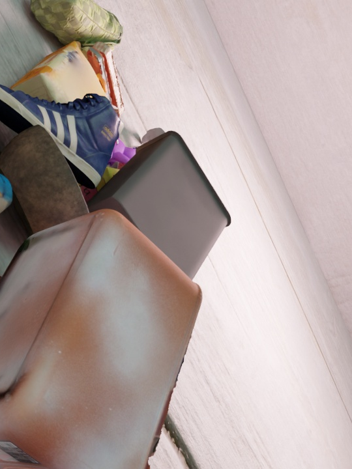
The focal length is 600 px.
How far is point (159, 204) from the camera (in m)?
0.88
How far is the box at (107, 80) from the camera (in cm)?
112.7
